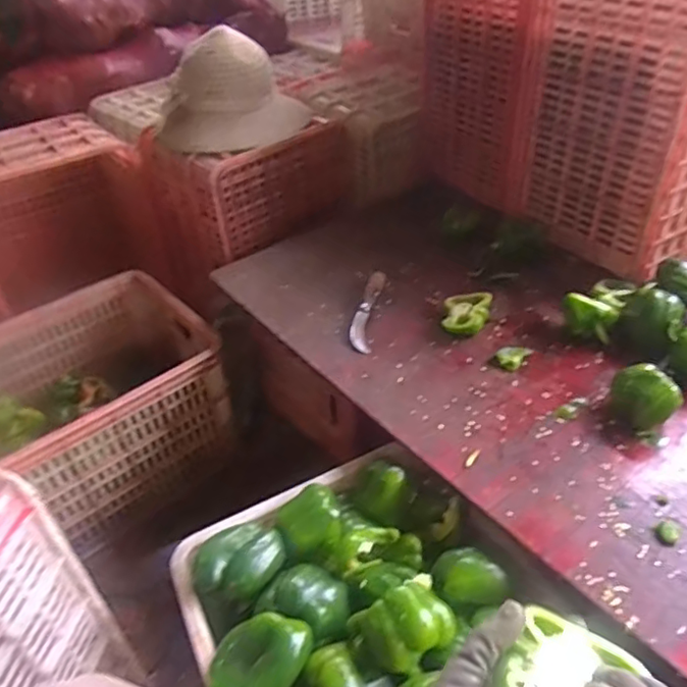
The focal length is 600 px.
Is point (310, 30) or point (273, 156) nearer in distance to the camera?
point (273, 156)

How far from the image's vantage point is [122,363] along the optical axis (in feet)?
4.49

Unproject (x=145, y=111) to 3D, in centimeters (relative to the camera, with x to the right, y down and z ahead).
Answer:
(-56.2, -65.7, 169.6)

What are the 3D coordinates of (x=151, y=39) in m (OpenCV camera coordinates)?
(-0.684, -1.084, 2.131)

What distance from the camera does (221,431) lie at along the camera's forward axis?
3.893 feet

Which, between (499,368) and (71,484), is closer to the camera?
(499,368)

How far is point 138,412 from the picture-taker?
104.6cm

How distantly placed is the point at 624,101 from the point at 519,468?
588mm

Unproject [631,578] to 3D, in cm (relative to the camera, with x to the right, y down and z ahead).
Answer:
(29.0, 23.7, 60.3)

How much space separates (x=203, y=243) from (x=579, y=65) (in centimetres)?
84.5

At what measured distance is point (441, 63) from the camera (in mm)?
1284

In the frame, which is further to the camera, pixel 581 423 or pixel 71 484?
pixel 71 484

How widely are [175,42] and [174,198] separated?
0.98 m

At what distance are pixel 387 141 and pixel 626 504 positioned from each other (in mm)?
1003

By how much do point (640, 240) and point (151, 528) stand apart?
1.05m

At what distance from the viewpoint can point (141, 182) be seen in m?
1.54

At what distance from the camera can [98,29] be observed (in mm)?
2072

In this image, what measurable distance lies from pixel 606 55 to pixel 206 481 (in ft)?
3.47

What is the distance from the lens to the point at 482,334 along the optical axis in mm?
924

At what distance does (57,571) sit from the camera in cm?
64.4

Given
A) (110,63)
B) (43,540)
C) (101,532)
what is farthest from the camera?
(110,63)

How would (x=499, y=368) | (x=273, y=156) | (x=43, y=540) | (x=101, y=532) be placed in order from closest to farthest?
(x=43, y=540)
(x=499, y=368)
(x=101, y=532)
(x=273, y=156)

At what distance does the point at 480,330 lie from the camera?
928 millimetres
